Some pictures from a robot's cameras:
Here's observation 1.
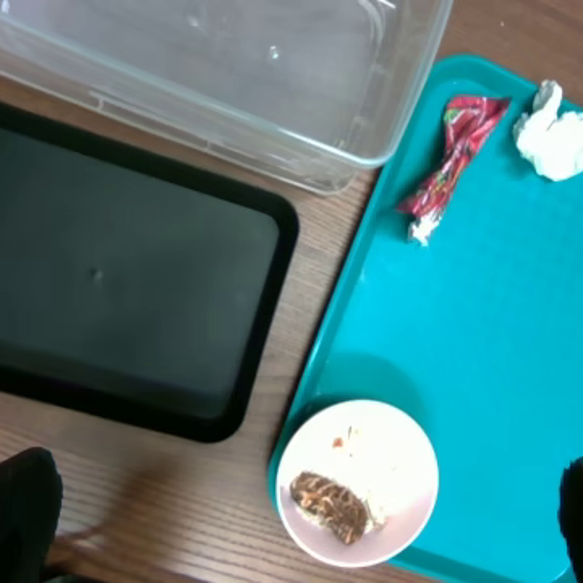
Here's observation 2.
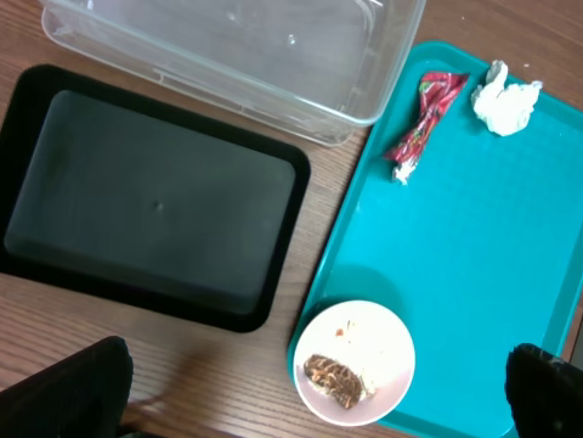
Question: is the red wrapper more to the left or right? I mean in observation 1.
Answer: right

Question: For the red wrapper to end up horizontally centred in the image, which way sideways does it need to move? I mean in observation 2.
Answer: left

